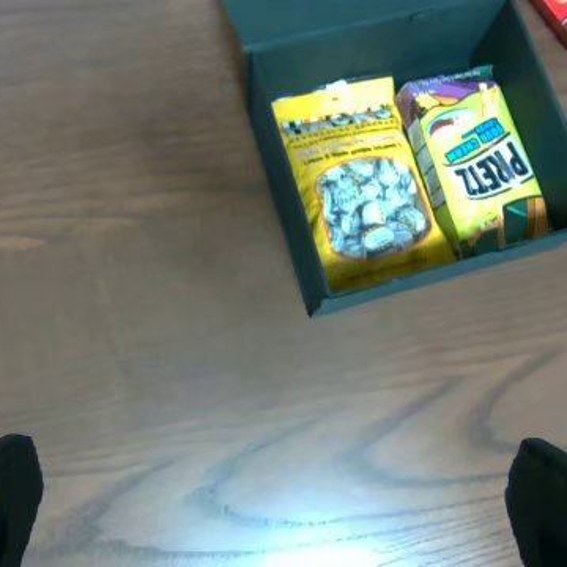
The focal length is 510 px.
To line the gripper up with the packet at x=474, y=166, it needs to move 153 millimetres to the right.
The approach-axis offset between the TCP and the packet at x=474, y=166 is 312 millimetres.
